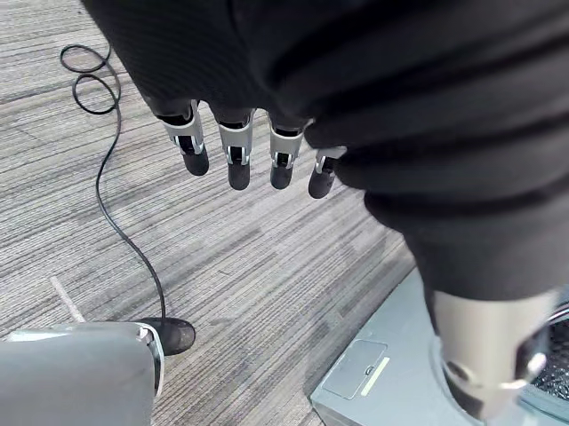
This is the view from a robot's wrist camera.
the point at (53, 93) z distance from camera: 50.4 cm.
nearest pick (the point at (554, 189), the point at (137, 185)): The point at (554, 189).
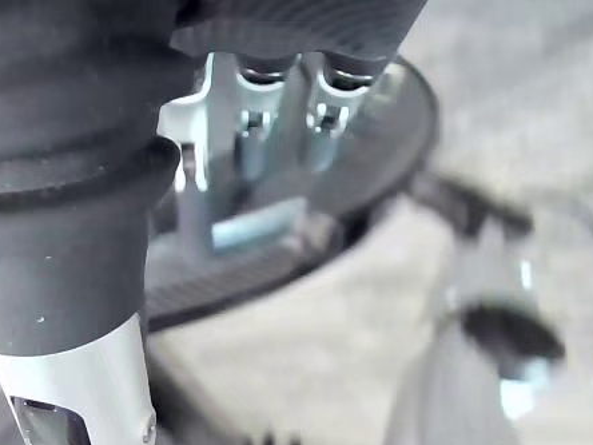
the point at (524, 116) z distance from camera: 55.5 cm.
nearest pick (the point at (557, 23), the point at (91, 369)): The point at (91, 369).
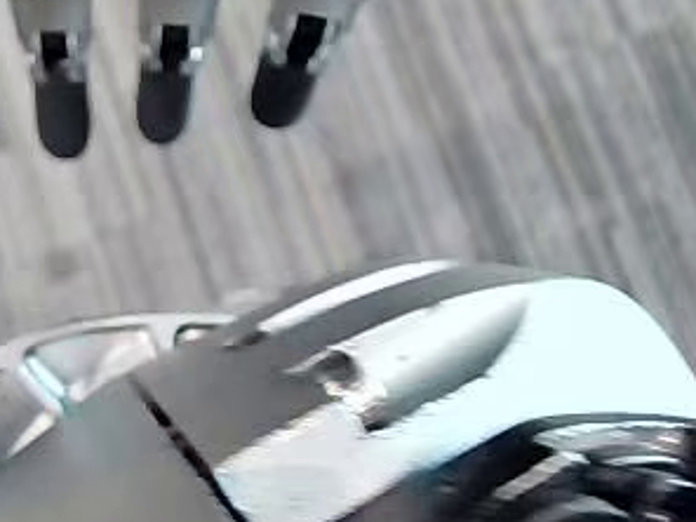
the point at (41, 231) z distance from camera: 59.5 cm.
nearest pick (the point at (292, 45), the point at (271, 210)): The point at (292, 45).
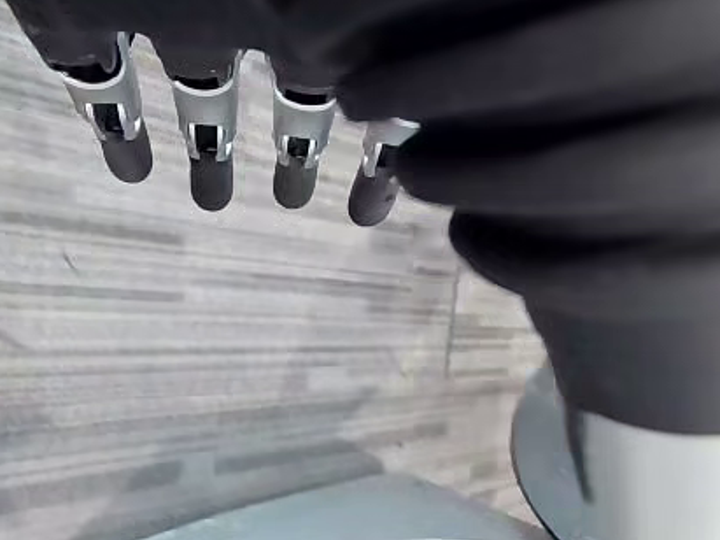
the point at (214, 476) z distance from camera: 64.4 cm.
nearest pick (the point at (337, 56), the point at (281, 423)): The point at (337, 56).
